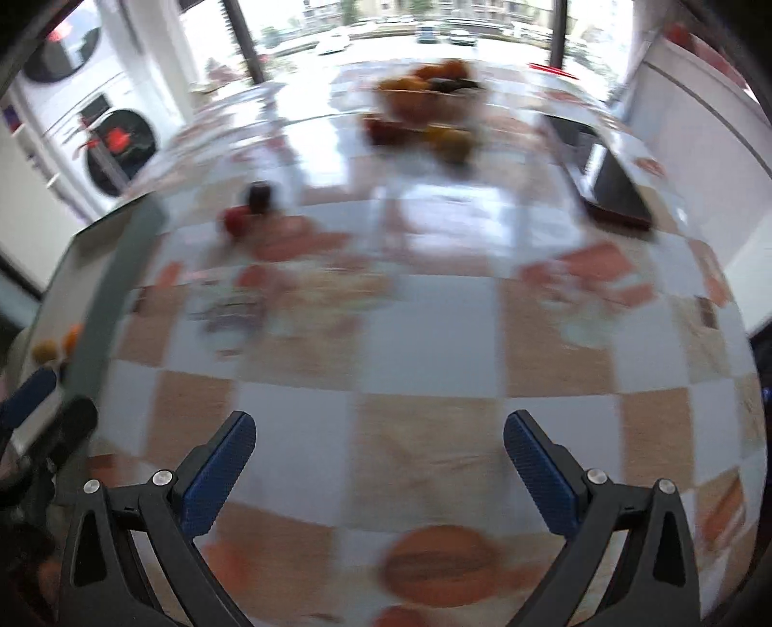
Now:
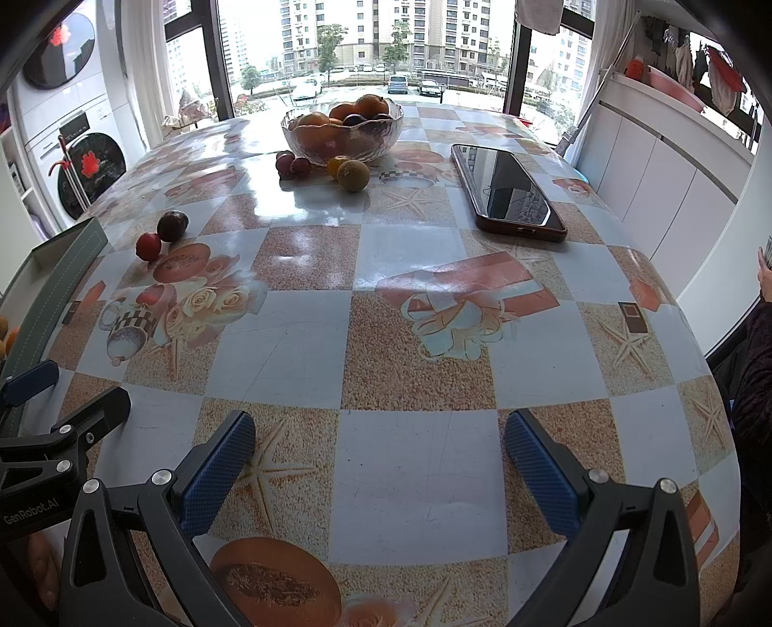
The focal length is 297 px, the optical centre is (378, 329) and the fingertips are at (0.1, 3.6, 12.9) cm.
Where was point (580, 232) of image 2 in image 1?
[663, 221]
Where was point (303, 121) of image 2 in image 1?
[389, 85]
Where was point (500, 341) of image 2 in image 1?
[618, 332]
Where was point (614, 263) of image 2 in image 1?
[691, 256]
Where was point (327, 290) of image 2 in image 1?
[470, 275]
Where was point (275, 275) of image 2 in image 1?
[410, 256]
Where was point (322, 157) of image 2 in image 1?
[413, 123]
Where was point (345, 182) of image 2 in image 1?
[452, 153]
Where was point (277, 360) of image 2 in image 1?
[436, 350]
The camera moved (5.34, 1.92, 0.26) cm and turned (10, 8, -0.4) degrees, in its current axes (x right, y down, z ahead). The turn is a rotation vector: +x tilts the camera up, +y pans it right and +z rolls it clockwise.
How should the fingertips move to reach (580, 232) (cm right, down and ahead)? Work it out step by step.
In image 1: (663, 221)
Lens distortion: too large to triangulate
Depth ≈ 19.4 cm
Right of the camera ≈ 16.7 cm
Down from the camera ≈ -8.0 cm
Offset = (right, down, depth) − fingertips = (16.7, -8.0, 19.4) − (0.1, 3.6, 12.9) = (16.6, -11.6, 6.5) cm
Between the fingers? no
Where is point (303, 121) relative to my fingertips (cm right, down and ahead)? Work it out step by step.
In image 1: (389, 85)
Lens distortion: too large to triangulate
Depth ≈ 21.6 cm
Right of the camera ≈ -6.8 cm
Down from the camera ≈ -19.0 cm
Offset = (right, down, depth) − fingertips = (-6.8, -19.0, 21.6) − (0.1, 3.6, 12.9) = (-6.9, -22.6, 8.7) cm
Between the fingers? no
